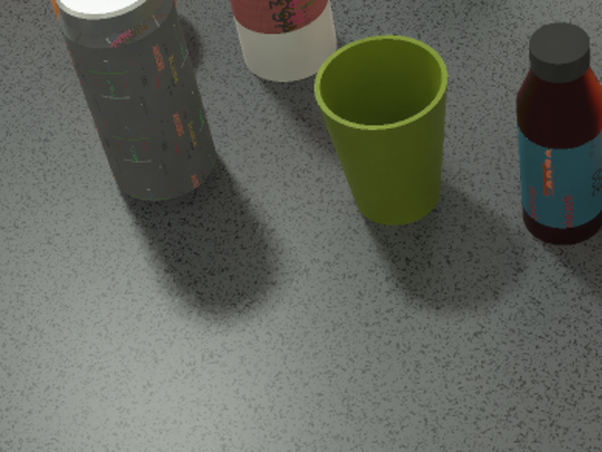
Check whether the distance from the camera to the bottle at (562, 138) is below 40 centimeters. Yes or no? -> No.
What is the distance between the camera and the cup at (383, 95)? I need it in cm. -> 85.9 centimeters.
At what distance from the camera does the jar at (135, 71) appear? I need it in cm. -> 81.7 centimeters.
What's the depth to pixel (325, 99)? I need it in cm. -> 82.6 centimeters.
